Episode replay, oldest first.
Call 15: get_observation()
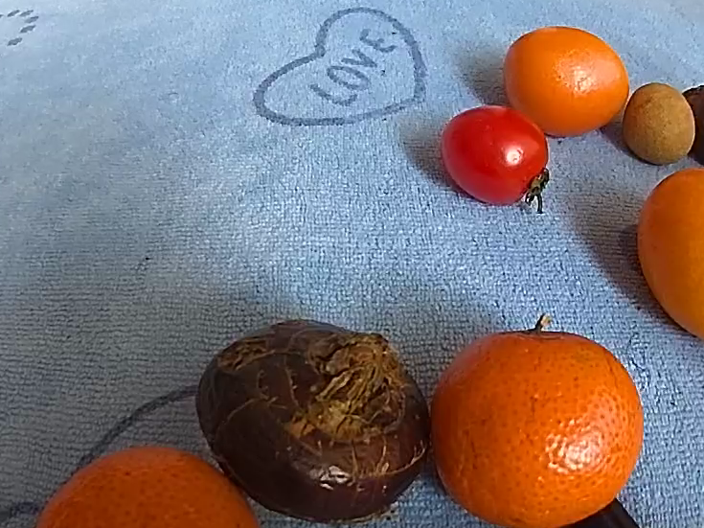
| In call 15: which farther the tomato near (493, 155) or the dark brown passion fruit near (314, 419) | tomato |
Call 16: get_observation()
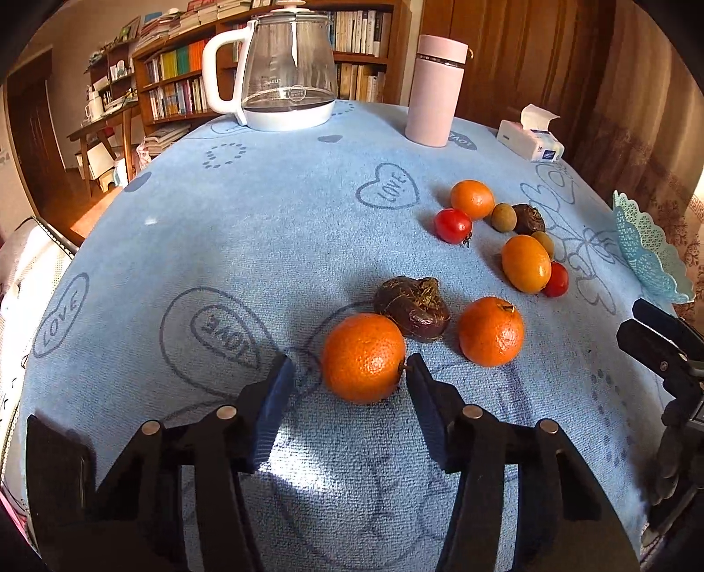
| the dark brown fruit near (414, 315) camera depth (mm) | 126 |
